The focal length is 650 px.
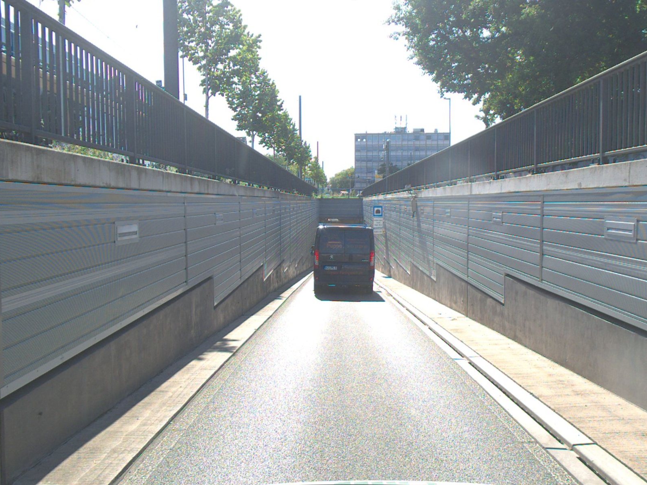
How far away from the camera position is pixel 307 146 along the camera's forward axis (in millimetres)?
58157

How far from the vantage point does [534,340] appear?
9402mm

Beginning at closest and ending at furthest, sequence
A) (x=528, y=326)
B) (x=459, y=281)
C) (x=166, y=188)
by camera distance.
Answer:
(x=166, y=188)
(x=528, y=326)
(x=459, y=281)

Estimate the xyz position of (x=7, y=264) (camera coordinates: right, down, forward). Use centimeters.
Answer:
(-192, 12, 404)

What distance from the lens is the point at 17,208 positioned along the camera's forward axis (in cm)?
419

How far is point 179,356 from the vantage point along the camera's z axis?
829cm

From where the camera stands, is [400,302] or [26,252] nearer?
[26,252]

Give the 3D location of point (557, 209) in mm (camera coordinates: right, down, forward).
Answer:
(3005, -399, 8278)

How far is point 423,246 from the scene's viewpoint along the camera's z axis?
839 inches

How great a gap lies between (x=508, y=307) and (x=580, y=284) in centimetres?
325

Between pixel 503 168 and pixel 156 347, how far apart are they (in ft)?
24.0

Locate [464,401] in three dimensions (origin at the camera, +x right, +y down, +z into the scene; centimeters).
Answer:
(142, 153, 655)

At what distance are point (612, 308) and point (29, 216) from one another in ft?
18.0

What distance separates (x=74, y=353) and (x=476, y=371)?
497 cm

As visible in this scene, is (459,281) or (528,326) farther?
(459,281)

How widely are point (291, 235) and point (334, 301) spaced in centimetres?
1054

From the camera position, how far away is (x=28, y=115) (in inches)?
189

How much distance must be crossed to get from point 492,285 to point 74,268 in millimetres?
8353

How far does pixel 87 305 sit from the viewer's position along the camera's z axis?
5319 millimetres

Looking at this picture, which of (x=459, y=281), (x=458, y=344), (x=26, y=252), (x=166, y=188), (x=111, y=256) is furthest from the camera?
(x=459, y=281)

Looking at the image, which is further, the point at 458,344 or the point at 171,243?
the point at 458,344

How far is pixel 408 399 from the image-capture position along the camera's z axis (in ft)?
21.5

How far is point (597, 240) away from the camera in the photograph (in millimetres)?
7023
